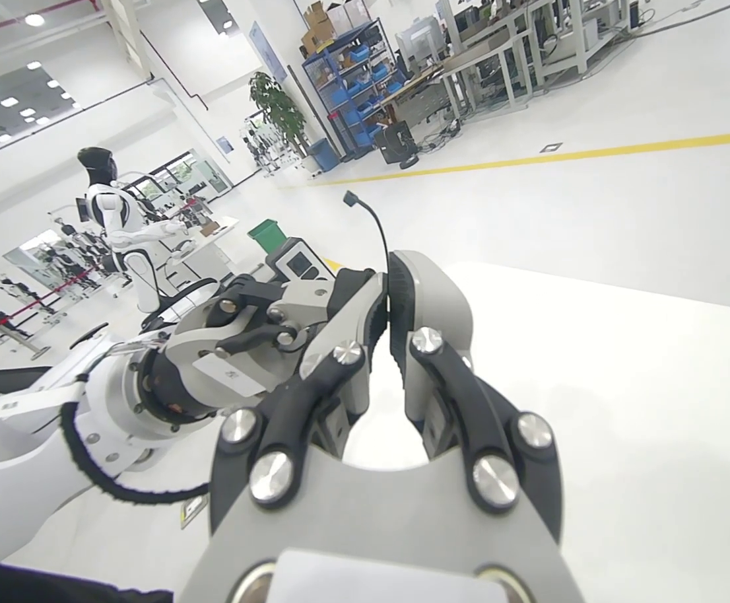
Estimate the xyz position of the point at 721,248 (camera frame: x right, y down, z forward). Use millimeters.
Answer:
(1268, -189, 937)

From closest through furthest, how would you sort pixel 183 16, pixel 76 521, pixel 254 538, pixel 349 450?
pixel 254 538 → pixel 349 450 → pixel 76 521 → pixel 183 16

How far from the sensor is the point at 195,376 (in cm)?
18.4

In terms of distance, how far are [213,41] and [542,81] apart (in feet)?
19.821

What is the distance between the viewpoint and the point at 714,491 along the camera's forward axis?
0.209 m

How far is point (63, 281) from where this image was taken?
530.0cm

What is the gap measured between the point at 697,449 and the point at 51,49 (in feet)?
27.314

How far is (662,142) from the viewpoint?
1424mm

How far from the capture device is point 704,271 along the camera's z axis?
36.32 inches

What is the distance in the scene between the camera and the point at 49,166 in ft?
16.625

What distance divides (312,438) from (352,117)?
532.6 cm

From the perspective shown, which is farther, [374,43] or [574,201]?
[374,43]

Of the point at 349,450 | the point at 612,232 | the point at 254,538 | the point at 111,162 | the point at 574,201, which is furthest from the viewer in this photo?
the point at 111,162

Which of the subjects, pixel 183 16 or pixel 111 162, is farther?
pixel 183 16

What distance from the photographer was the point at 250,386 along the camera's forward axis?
0.180m

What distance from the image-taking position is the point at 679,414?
245 mm

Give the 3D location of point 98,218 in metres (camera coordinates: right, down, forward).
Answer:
(-1.781, -0.574, 2.069)

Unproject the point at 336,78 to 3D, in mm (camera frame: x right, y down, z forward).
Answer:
(-435, -3405, 4157)

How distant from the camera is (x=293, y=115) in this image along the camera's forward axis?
471.2 centimetres

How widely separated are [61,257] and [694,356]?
7259 millimetres

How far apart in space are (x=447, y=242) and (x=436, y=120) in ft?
9.641

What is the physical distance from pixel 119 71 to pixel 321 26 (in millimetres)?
4178

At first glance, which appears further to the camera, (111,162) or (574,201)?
(111,162)
